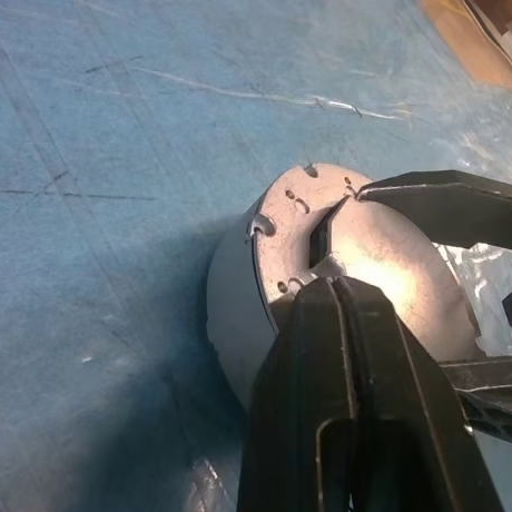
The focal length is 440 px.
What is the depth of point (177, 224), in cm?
13.7
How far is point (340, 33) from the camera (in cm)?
30.6
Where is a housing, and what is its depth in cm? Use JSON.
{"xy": [365, 262], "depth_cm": 12.0}
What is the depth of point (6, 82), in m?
0.12
